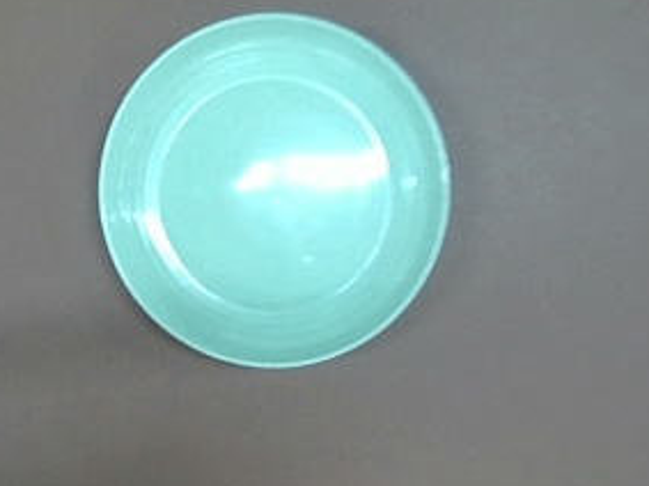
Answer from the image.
[request] Guess how far pixel x=439, y=138 is from the lens. Answer in cm. No need to be exact.
[reply] 51 cm
[request] What is the distance between the camera and pixel x=352, y=301, in cm? No need to be exact.
[reply] 52 cm
[request] Check whether the distance from the camera to pixel x=475, y=372 is below 40 cm. (yes/no)
[reply] No
[request] I want to know how far pixel x=260, y=267 is from the camera. Answer in cm. No need to be exact.
[reply] 53 cm
[request] Estimate the camera's range to pixel x=524, y=335. Answer in cm. No need to be exact.
[reply] 54 cm
[request] Quick one: depth of pixel x=223, y=484, in cm? No need to be exact.
[reply] 53 cm
